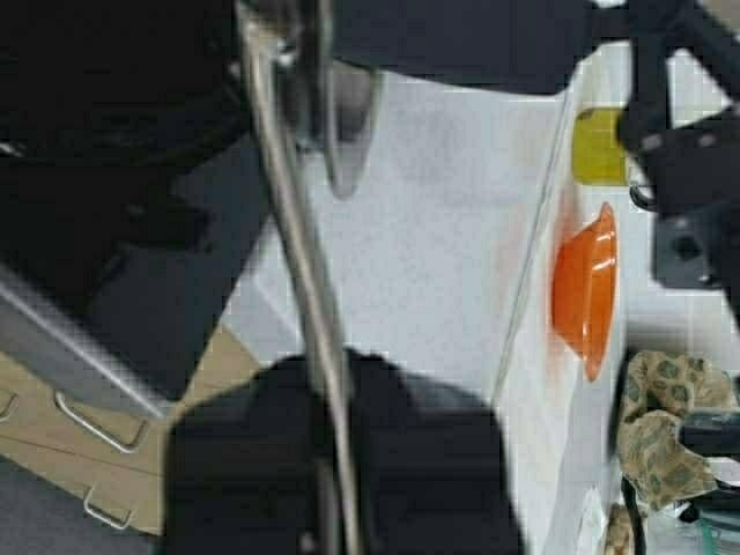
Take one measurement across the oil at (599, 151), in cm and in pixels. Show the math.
True size ≈ 8.8 cm
Edges: (599, 106), (599, 185)
Size in pixels = 185 − 106 = 79 px
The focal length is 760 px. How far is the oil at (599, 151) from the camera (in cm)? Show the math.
Depth = focal length × true size / size in pixels = 760 × 8.8 / 79 = 84.7 cm
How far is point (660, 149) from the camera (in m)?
0.263
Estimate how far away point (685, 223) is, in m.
0.253
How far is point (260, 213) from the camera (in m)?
0.319
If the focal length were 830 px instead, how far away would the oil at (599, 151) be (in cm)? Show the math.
Depth = focal length × true size / size in pixels = 830 × 8.8 / 79 = 92.5 cm
